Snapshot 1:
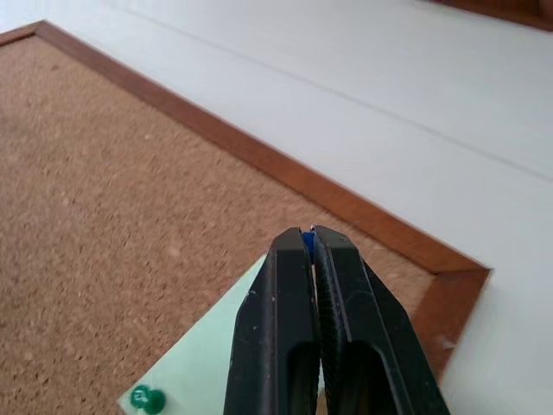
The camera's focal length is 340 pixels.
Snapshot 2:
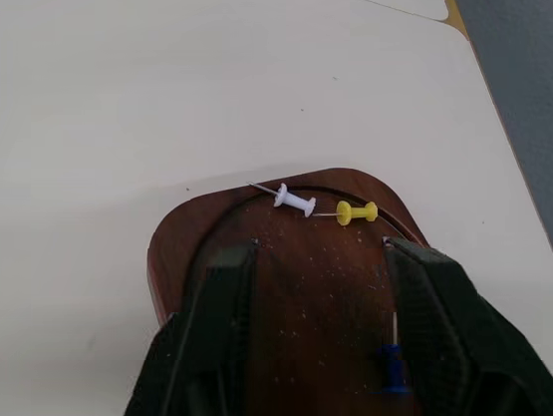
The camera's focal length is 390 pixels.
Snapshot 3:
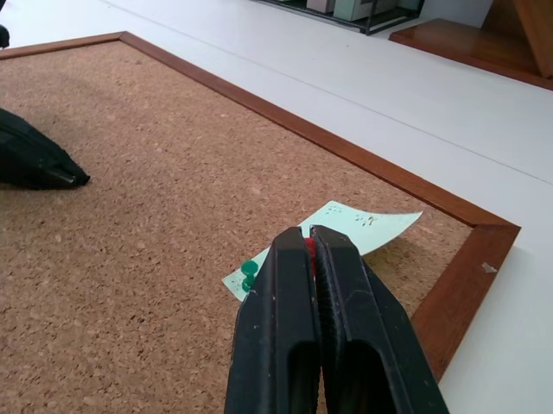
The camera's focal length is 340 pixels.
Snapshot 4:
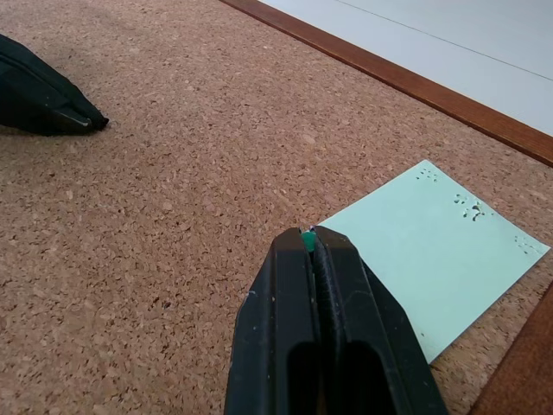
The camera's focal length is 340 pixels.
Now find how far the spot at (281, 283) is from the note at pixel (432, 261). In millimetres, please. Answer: 59
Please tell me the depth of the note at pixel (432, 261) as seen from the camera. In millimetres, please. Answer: 105
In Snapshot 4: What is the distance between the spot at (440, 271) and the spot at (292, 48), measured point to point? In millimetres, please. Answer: 148
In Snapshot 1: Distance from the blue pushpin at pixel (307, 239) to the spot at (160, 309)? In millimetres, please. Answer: 106
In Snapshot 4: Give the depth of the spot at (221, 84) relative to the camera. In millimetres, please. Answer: 167
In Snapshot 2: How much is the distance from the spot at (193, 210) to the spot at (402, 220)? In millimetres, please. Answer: 77
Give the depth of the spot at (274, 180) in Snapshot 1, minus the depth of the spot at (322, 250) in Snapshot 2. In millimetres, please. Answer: 93
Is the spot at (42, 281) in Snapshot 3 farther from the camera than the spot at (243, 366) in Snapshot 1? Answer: Yep.
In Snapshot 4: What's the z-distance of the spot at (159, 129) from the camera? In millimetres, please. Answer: 143
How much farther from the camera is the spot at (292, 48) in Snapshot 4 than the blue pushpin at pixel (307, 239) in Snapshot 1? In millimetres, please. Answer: 102
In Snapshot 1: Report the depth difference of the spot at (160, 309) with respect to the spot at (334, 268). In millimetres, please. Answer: 93
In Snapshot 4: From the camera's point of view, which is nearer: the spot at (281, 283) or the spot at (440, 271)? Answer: spot at (281, 283)
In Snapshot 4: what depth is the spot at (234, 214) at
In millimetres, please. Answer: 114
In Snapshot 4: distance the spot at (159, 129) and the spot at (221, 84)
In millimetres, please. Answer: 43
